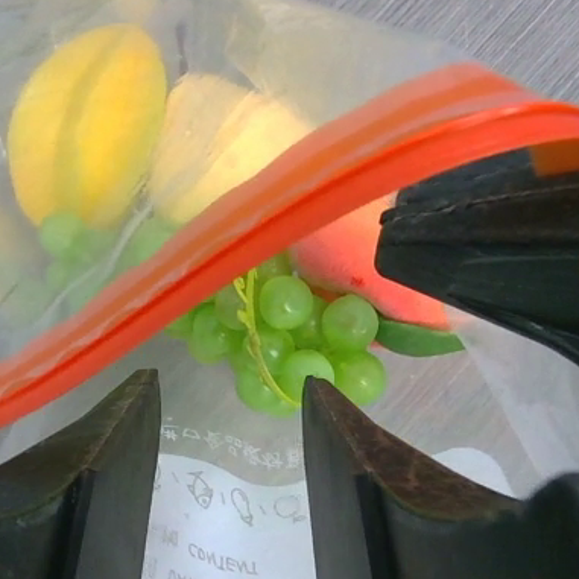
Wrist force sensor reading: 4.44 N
aligned with the orange-red peach at 359,262 within 2 cm? Yes or no?
no
Looking at this photo, what's the depth of the orange-red peach at 359,262? Measure in cm. Tell me briefly.
18.2 cm.
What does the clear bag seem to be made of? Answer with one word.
Plastic
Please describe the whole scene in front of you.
A clear bag with a bright orange-red zip strip lies open on a brushed grey surface, with yellow fruit, green grapes and a reddish fruit with a green leaf showing in or through it. Printed writing and small drawings can be seen on the bag's lower part. Dark gripper fingers reach in from the bottom and right edges.
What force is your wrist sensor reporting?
My wrist force sensor is reporting 4.44 N.
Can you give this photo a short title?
Fruit in a zip bag
